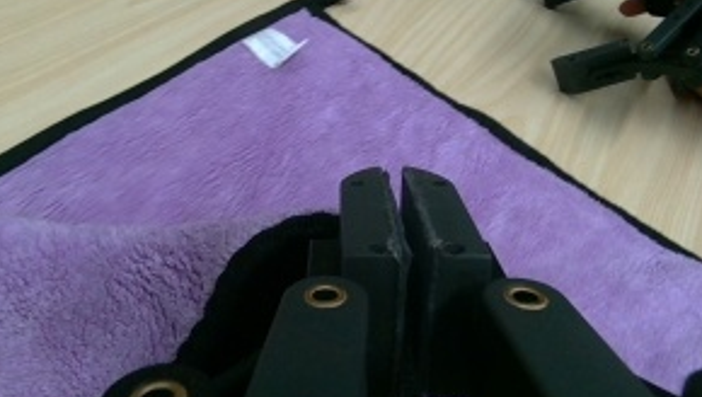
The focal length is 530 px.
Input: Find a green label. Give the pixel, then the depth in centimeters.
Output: I don't see the green label anywhere in the frame.
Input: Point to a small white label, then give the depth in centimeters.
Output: <272, 49>, 25 centimeters
